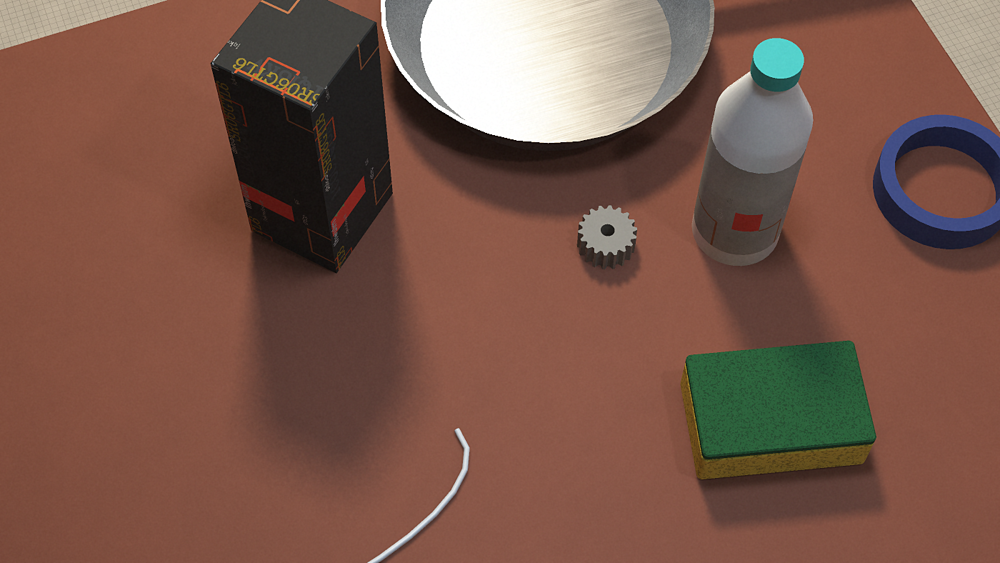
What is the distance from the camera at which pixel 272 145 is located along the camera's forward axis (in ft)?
3.290

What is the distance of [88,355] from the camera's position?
1076mm

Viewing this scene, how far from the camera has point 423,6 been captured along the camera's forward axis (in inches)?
47.75

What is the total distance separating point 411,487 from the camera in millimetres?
1031

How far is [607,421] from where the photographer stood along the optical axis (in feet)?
3.460

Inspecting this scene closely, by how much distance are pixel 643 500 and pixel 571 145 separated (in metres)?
0.259

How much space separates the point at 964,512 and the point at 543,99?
411mm

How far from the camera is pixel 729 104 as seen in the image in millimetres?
998

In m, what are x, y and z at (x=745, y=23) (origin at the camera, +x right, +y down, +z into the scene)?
(0.184, -0.194, 1.217)

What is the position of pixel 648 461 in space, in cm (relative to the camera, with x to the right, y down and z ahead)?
(9.5, 11.5, 104.1)

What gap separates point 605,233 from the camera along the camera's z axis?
111.8 cm

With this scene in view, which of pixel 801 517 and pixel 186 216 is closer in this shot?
pixel 801 517

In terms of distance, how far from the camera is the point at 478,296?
110.0 centimetres

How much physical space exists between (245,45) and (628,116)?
32.0 centimetres

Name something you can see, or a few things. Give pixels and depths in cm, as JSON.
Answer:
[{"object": "bottle", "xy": [753, 158], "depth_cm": 100.1}]

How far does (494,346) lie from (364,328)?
8.8 cm

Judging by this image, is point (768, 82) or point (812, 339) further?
point (812, 339)

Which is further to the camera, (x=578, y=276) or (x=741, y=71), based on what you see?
(x=741, y=71)
